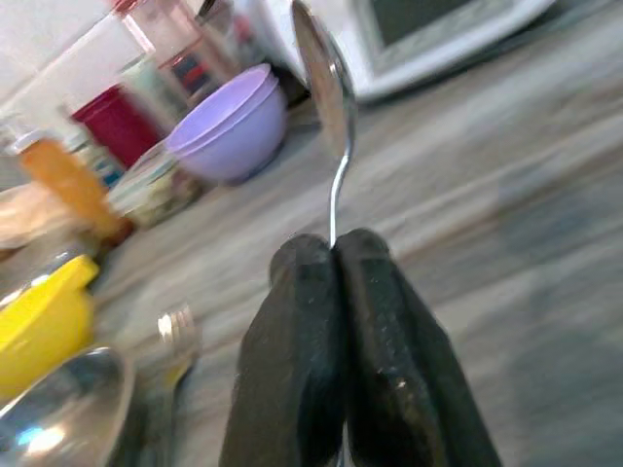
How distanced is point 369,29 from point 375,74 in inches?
1.53

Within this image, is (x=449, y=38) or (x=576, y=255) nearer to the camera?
(x=576, y=255)

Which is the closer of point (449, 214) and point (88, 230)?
point (449, 214)

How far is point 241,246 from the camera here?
0.324 meters

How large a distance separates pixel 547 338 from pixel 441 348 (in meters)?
0.093

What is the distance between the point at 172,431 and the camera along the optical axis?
0.674 ft

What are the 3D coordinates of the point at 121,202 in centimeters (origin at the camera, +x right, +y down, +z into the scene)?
(-23.2, -3.2, 47.7)

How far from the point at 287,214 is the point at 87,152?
492 millimetres

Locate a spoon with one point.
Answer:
[326,91]

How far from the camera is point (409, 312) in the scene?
0.067 metres

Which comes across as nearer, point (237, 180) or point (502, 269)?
point (502, 269)

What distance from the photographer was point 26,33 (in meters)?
0.675

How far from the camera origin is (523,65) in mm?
292

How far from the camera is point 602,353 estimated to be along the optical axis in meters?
0.121

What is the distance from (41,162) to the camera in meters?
0.473

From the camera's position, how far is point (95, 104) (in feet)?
2.061

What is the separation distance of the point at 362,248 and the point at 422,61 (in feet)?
0.922

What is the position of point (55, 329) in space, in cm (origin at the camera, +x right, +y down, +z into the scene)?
(-19.4, 7.6, 29.6)
